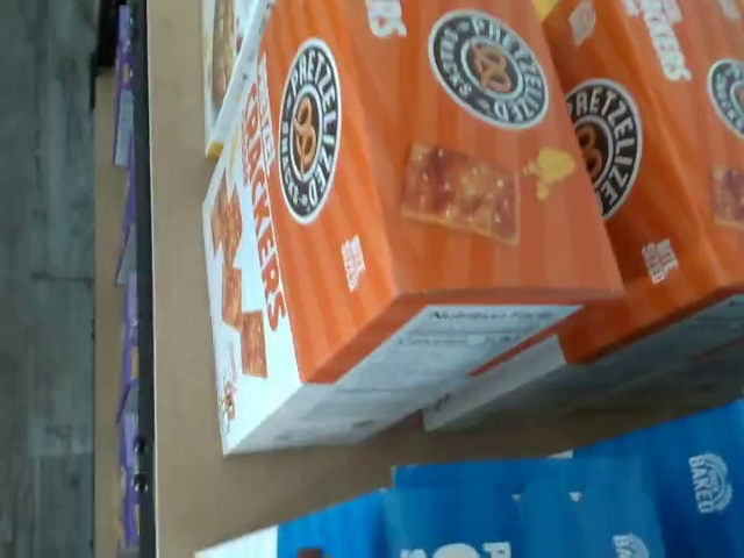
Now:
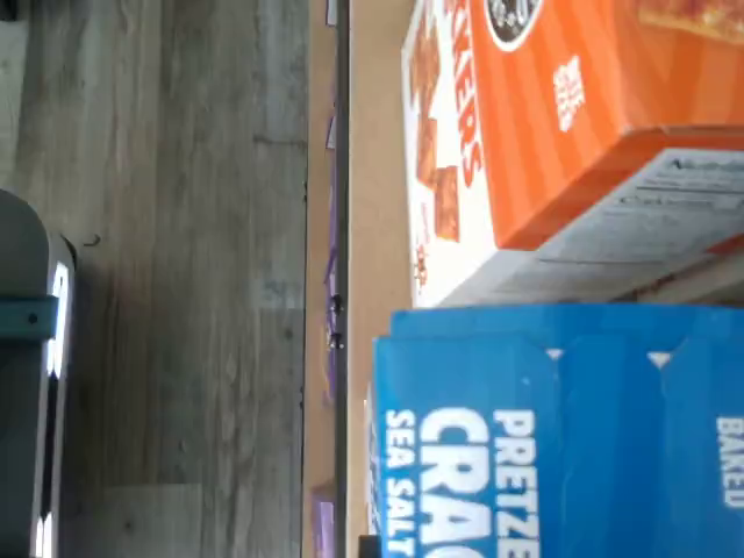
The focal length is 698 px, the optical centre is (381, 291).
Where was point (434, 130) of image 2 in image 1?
[238, 279]
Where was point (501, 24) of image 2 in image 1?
[296, 202]
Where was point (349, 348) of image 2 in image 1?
[156, 491]
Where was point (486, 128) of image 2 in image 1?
[288, 282]
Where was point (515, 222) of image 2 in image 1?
[317, 361]
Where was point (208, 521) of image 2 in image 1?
out of view
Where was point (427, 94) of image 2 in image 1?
[230, 247]
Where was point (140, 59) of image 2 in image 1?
out of view
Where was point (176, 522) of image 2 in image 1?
out of view
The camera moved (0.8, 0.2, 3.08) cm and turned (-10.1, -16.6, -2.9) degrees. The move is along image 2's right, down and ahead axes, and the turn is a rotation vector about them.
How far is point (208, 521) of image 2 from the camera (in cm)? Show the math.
In image 1: out of view, so can't triangulate
Estimated depth ≈ 97.5 cm
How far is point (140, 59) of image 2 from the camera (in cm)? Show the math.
In image 1: out of view, so can't triangulate
Estimated depth ≈ 110.5 cm
